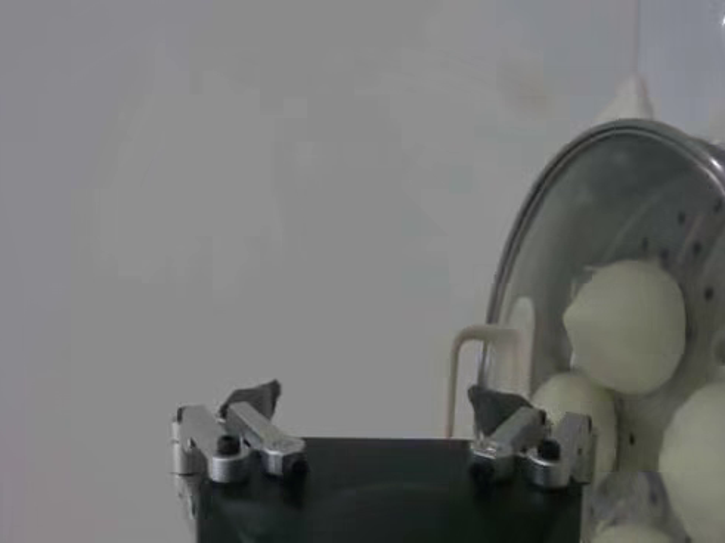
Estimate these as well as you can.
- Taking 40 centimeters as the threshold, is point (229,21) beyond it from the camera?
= yes
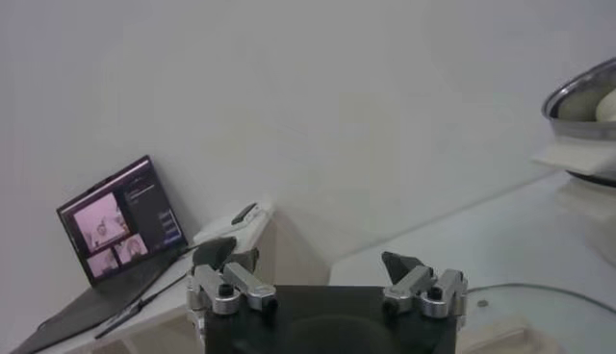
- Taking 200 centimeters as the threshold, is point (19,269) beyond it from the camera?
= no
